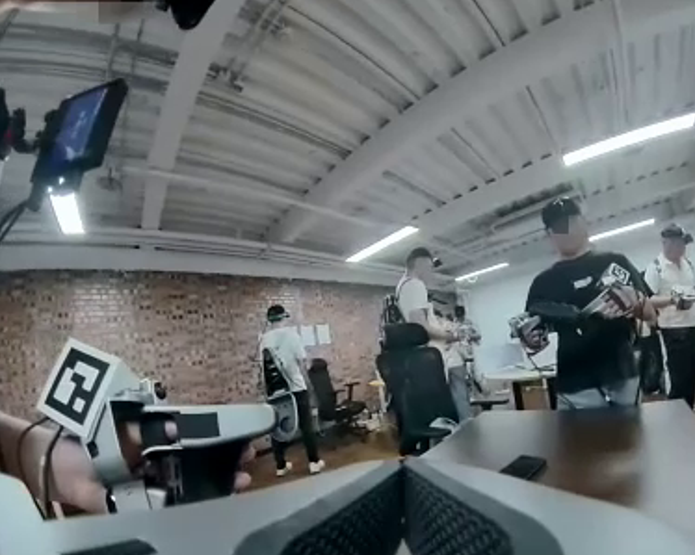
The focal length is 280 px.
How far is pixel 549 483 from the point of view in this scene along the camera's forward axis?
38.4 cm

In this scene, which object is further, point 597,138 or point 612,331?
point 597,138

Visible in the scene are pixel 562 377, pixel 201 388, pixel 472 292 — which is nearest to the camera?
pixel 562 377

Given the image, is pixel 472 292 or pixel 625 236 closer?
pixel 625 236

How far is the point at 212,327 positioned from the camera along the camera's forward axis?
339.9 cm

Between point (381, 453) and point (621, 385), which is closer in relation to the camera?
point (621, 385)

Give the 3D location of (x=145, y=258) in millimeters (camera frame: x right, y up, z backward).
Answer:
(-2382, 279, -3106)

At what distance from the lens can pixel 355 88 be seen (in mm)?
1964

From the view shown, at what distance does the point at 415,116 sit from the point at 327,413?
3.300 m

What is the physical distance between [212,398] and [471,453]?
10.850 ft

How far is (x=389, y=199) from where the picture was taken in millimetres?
3567

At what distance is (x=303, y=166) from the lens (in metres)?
2.825

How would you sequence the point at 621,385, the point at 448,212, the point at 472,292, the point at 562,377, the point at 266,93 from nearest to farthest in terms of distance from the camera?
the point at 621,385 → the point at 562,377 → the point at 266,93 → the point at 448,212 → the point at 472,292

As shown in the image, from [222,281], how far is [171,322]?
0.819m

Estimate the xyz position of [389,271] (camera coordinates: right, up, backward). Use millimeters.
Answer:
(789, 117, -5346)

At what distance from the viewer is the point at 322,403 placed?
3388 mm

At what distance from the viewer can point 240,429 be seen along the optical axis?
20.1 centimetres

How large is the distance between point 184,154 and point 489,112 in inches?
106.36

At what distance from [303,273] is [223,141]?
2349 millimetres

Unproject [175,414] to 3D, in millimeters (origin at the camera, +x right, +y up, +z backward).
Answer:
(-136, -99, -188)

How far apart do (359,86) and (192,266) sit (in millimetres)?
2759

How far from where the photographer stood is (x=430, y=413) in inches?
54.13

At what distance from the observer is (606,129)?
205.2 centimetres
